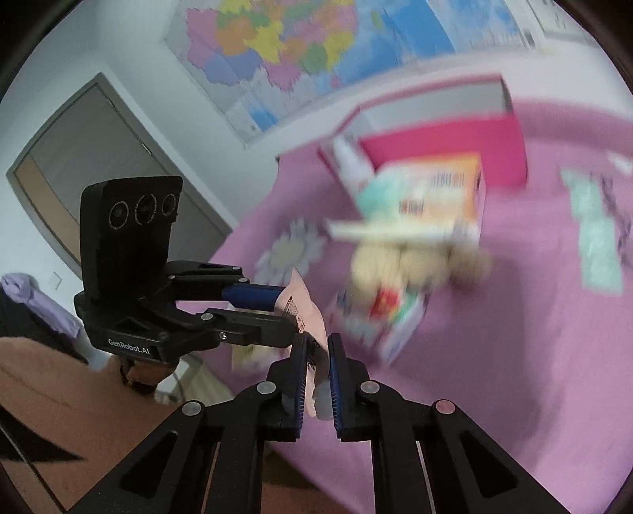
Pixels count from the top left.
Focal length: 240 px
Input: Which is farther away in this picture, point x=133, y=345 or point x=425, y=170?
Output: point x=425, y=170
Input: Identify whichever of point x=395, y=154 and point x=374, y=314 lies farther from the camera.
Output: point x=395, y=154
Input: 20 cm — is point x=342, y=77 closer than that to the camera? Yes or no?
Output: no
Input: Which has the larger distance to the camera, point x=144, y=142 or point x=155, y=210?
Output: point x=144, y=142
Input: Measure point x=133, y=345 to point x=395, y=154, straight line. (Unit: cm)
Output: 30.9
